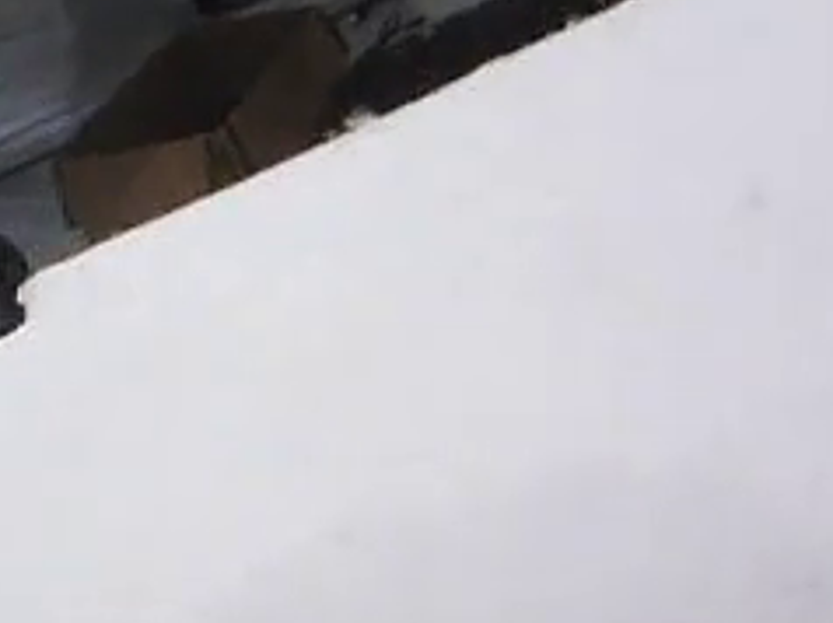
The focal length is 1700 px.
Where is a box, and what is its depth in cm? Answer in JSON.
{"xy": [239, 92], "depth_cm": 224.4}
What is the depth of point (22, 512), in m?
0.593
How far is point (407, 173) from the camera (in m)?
0.676
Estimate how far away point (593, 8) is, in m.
2.059
